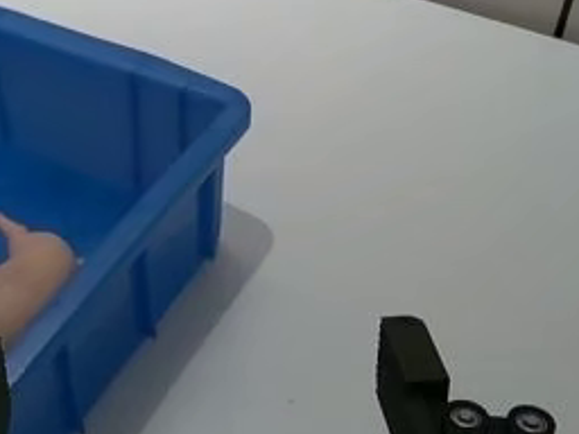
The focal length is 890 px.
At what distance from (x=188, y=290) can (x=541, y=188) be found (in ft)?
0.56

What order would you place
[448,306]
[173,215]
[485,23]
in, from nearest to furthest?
[173,215], [448,306], [485,23]

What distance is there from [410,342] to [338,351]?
0.580ft

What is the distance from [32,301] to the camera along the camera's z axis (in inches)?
12.34

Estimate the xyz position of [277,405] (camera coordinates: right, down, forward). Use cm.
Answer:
(-0.5, 6.7, 32.9)

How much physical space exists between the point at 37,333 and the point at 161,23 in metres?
0.29

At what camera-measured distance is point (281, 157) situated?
425 millimetres

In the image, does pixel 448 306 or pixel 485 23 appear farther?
pixel 485 23

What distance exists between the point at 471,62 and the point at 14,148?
0.25 m

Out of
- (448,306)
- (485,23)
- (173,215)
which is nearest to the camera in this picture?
(173,215)

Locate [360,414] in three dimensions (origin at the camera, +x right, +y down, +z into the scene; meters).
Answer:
(0.024, 0.069, 0.330)

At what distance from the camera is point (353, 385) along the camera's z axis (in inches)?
13.32

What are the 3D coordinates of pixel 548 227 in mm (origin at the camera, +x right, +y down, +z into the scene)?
(110, 3, 405)

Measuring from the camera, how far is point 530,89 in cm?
47.6

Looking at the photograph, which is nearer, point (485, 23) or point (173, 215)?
point (173, 215)

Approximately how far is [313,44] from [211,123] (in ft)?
0.55

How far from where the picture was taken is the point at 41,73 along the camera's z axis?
0.37m

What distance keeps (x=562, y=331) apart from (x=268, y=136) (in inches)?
6.20

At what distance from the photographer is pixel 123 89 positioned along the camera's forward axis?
0.35 metres

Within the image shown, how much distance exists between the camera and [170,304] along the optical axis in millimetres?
354

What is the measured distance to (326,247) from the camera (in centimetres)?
38.6

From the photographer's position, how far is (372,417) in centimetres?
33.0
